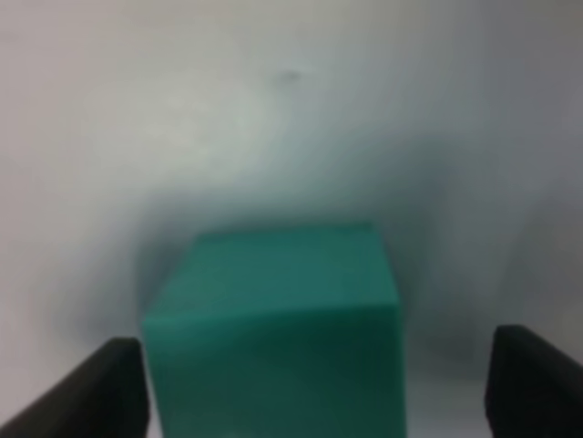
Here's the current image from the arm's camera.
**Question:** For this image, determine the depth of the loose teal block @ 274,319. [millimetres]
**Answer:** About 94 millimetres.

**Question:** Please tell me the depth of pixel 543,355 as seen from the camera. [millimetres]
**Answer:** About 101 millimetres.

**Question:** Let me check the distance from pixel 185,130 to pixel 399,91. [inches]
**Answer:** About 1.7 inches.

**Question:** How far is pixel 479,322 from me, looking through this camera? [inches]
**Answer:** About 4.8 inches.

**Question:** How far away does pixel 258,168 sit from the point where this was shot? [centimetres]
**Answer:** About 11.2 centimetres.

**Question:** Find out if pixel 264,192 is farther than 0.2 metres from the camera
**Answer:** No.

